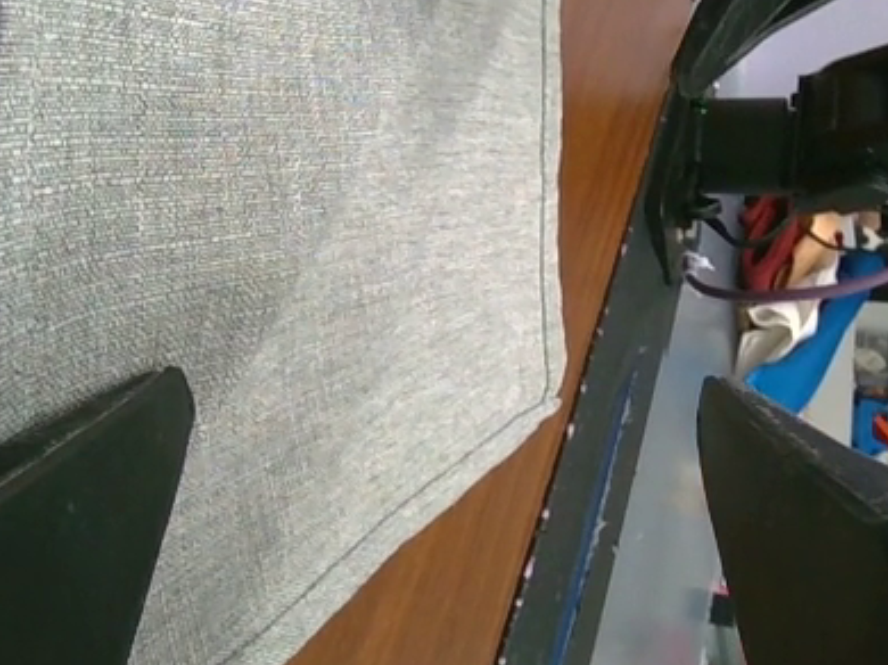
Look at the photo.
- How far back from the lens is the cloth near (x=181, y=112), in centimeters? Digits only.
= 14.9
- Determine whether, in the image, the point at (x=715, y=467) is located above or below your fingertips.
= below
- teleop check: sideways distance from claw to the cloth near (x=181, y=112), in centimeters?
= left by 4.3
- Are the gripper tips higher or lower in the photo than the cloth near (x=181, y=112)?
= lower
